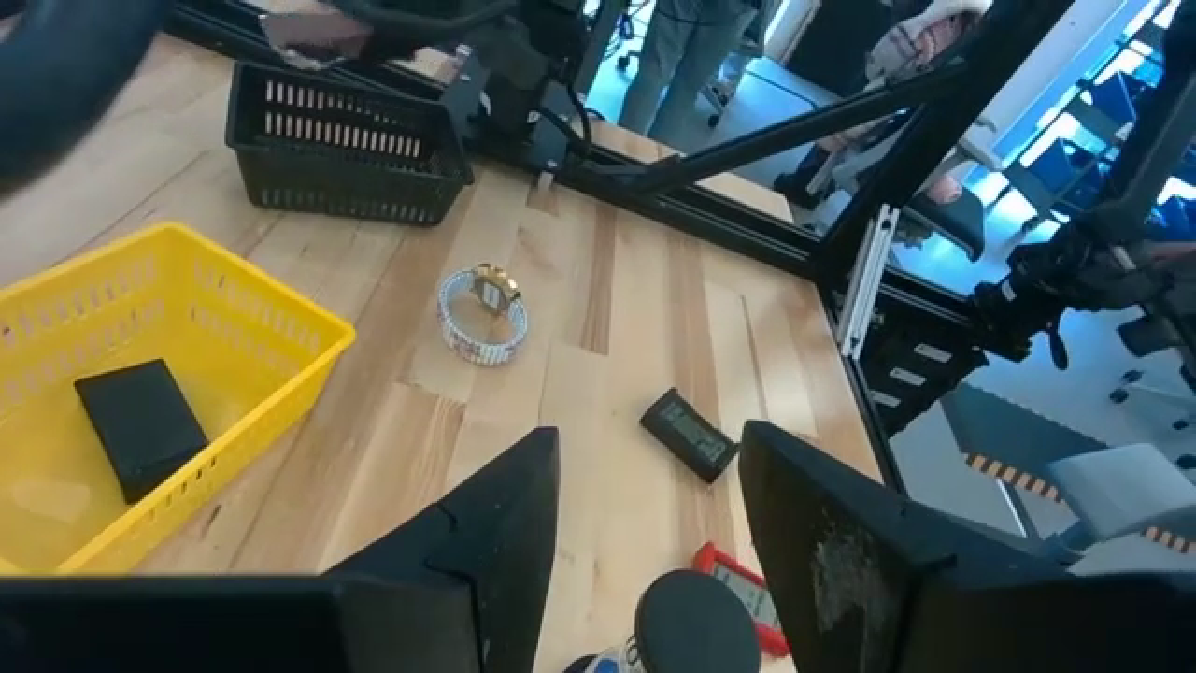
Question: The yellow tray seen at (159, 298) stays put; if you carried the wristwatch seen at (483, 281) there, would you move it right or left across the image? Return JSON.
Answer: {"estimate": "left"}

Question: With the gripper fingers opening to 9 centimetres, is the wristwatch too wide to fit between them? Return JSON.
Answer: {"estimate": false}

